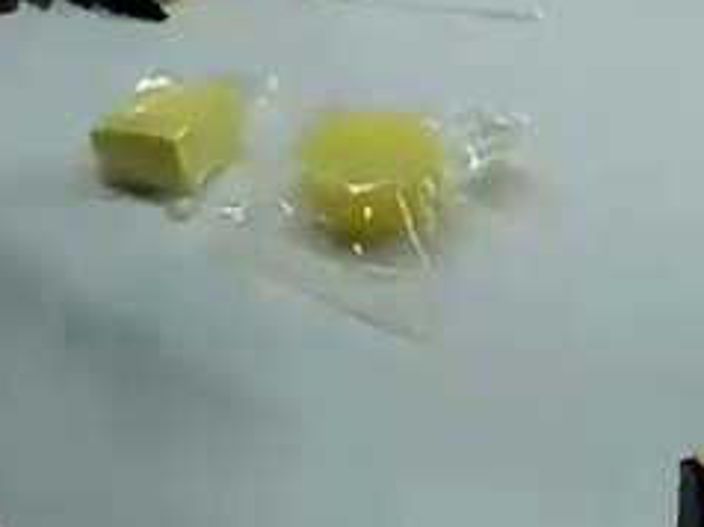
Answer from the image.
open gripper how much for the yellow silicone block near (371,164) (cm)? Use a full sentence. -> A gripper closing on the yellow silicone block near (371,164) needs an opening of about 7.2 cm.
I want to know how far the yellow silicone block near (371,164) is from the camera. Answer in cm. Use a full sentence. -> The distance from the camera to the yellow silicone block near (371,164) is 31.8 cm.
